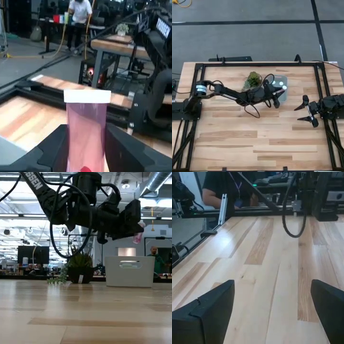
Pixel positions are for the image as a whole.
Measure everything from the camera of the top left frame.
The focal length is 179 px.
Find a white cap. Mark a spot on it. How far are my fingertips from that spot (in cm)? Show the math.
Where the fingertips would meet: at (87, 132), depth ~ 11.0 cm
White cap: at (86, 96), depth ~ 9.4 cm
Forward = object depth - fingertip depth = 9.4 - 11.0 = -1.6 cm
Right of the fingertips ~ -0.2 cm
Down from the fingertips ~ -2.1 cm
Distance = sqrt(forward**2 + right**2 + down**2) = sqrt((-1.6)**2 + (-0.2)**2 + (-2.1)**2) = 2.6 cm
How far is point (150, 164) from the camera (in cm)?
5.9
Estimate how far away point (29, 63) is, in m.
3.40
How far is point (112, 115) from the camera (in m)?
0.42
